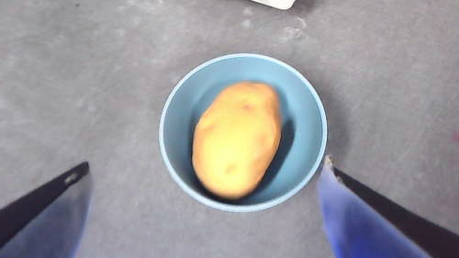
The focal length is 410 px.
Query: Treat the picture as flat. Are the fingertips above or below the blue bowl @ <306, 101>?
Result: below
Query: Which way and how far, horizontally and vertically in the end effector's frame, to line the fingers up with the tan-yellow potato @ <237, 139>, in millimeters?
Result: right: 23 mm; down: 65 mm
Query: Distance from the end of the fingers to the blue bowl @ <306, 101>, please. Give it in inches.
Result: about 7.8 in
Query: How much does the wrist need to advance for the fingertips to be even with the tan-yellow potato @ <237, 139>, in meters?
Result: about 0.147 m
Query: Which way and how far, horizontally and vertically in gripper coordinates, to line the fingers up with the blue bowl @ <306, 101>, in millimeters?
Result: right: 77 mm; down: 47 mm
